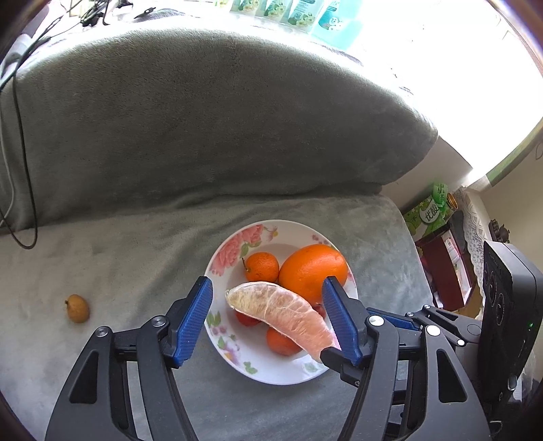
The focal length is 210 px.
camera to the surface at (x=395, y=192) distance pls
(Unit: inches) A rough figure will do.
Around 20in.
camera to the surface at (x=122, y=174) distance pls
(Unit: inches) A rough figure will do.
Around 7in.
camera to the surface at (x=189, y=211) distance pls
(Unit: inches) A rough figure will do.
Around 9in.
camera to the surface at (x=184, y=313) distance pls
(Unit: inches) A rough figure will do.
Around 3in.
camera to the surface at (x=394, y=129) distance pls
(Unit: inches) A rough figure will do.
Around 9in.
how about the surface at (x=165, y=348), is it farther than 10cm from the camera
No.
